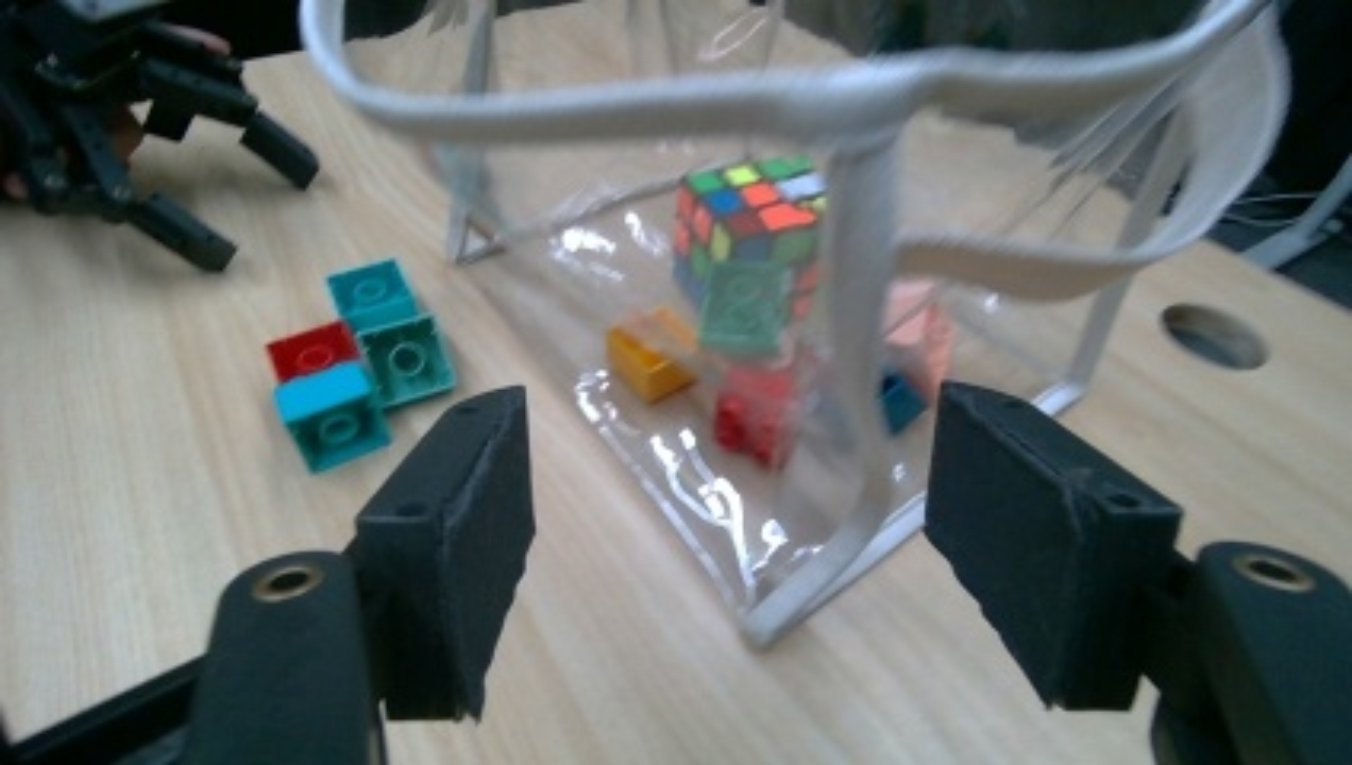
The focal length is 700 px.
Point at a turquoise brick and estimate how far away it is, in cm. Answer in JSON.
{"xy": [368, 291], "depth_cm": 31.0}
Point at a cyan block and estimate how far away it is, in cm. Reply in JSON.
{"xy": [330, 412], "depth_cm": 25.5}
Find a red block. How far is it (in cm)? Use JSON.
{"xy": [301, 355], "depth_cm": 27.6}
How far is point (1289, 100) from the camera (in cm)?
160.3
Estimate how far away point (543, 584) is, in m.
0.240
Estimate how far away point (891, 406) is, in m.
0.281
